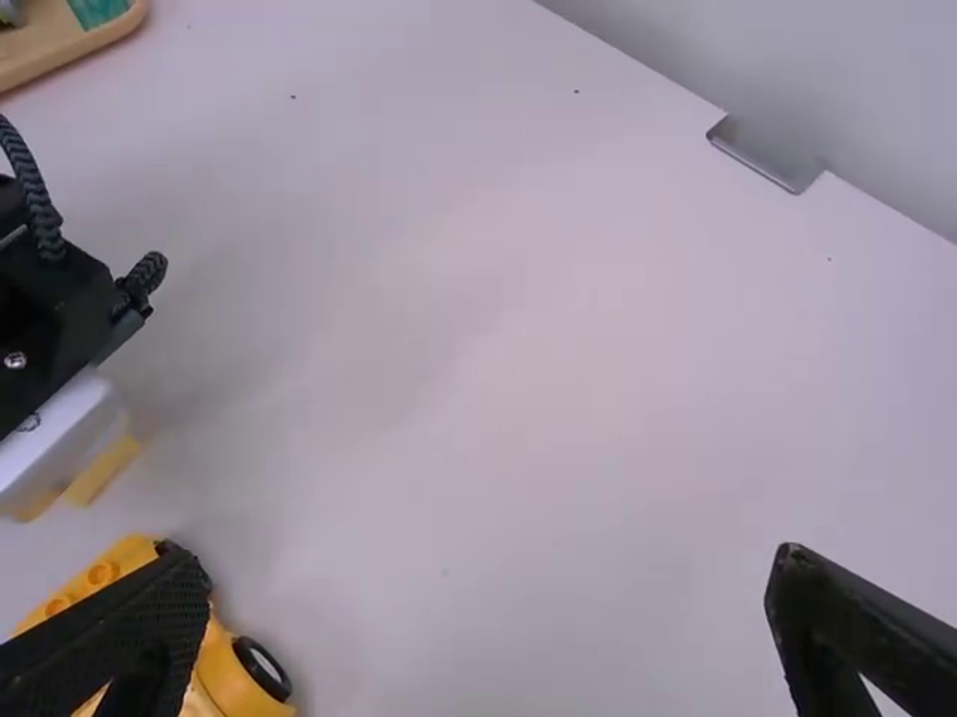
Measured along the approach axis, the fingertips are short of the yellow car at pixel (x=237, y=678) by 5.2cm.
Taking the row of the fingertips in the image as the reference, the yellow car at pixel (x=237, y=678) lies below it.
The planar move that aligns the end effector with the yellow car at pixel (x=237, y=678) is 7.8cm left and 9.7cm down.
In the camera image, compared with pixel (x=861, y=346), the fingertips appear lower.
